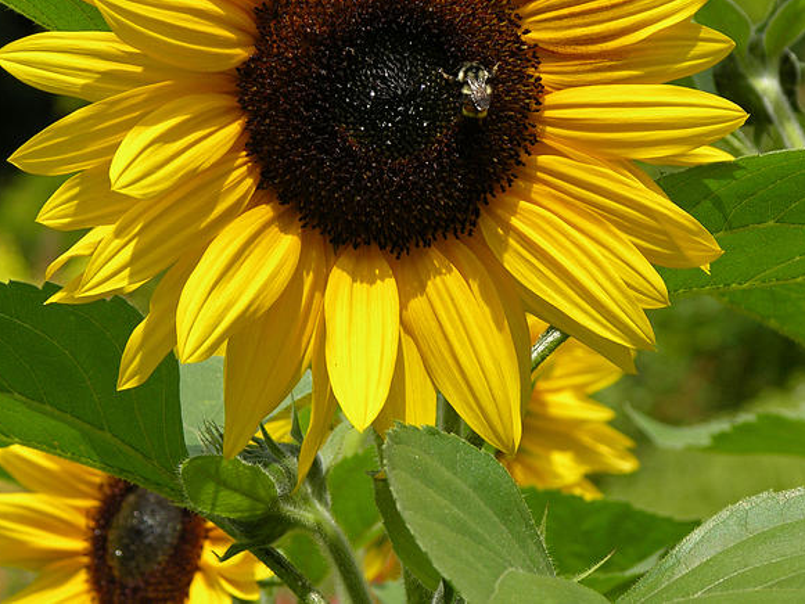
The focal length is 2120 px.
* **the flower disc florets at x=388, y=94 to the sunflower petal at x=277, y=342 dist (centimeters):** 7.8
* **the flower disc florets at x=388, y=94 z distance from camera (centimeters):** 50.1
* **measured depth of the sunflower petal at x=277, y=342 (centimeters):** 44.9
